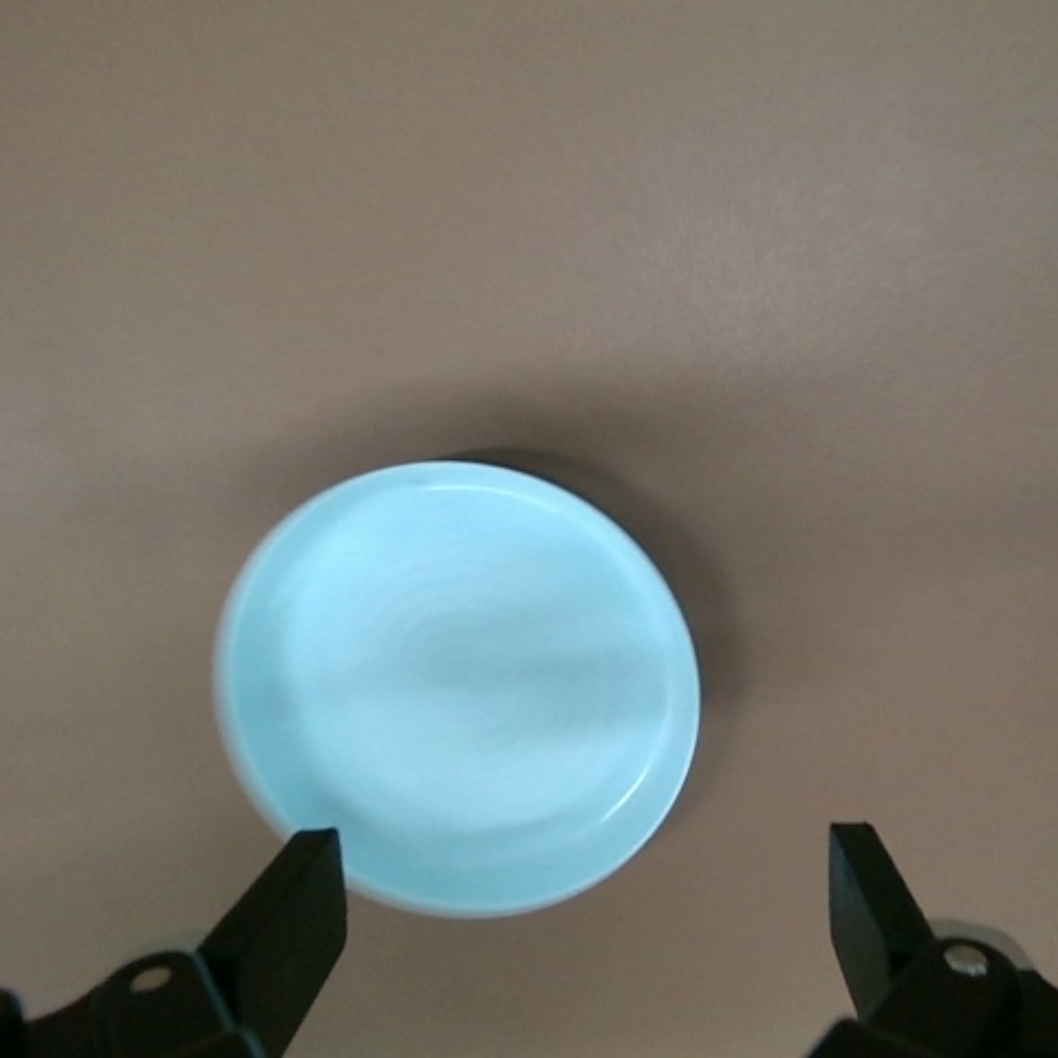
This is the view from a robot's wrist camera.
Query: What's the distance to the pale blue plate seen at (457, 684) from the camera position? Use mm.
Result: 341 millimeters
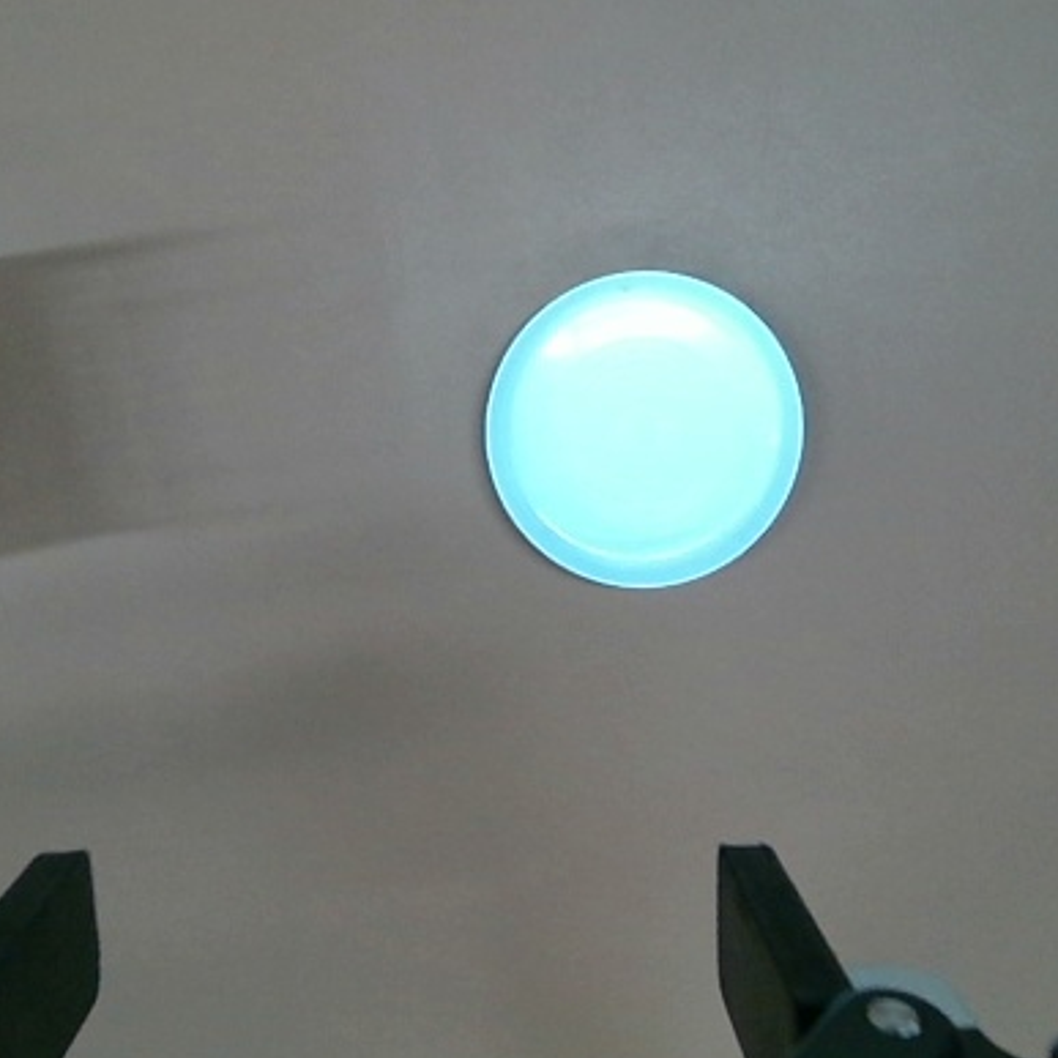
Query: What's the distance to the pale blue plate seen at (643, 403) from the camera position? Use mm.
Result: 629 millimeters
